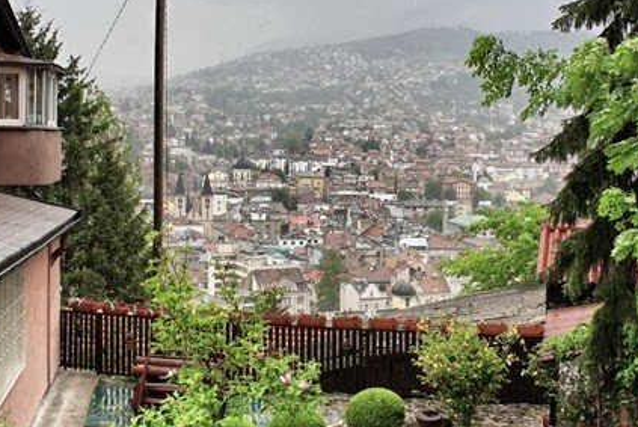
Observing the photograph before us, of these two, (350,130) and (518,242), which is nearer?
(350,130)

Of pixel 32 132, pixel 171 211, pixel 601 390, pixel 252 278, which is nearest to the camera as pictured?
pixel 601 390

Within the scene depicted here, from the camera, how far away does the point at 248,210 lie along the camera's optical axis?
2282cm

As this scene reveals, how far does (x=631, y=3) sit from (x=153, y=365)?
8.13 metres

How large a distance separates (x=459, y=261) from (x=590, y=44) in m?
26.2

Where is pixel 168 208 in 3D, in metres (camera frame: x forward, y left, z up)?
(20.87, 3.25, 0.10)

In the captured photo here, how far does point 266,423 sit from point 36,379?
3.84 meters

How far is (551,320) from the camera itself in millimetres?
13300

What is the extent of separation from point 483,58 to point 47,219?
342 inches

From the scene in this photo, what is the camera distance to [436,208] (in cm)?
2572

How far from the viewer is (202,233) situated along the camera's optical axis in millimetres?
18510

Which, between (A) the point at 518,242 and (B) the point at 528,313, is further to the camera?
(A) the point at 518,242

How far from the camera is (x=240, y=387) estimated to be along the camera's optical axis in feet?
32.8

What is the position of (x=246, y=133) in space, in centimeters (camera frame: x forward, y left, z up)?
(2994, 224, 248)

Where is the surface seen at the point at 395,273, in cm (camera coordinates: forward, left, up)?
(2314, -183, -144)

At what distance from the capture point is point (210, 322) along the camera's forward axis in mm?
10238

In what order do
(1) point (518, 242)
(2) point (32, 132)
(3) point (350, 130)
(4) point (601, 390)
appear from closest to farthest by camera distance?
(4) point (601, 390) → (2) point (32, 132) → (3) point (350, 130) → (1) point (518, 242)

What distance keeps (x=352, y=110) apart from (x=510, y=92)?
67.1 feet

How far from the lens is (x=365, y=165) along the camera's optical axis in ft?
77.1

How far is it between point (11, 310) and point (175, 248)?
2.90 metres

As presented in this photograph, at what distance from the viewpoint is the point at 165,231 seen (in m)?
11.0

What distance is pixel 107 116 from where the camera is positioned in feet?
95.9

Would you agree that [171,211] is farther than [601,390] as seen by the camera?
Yes
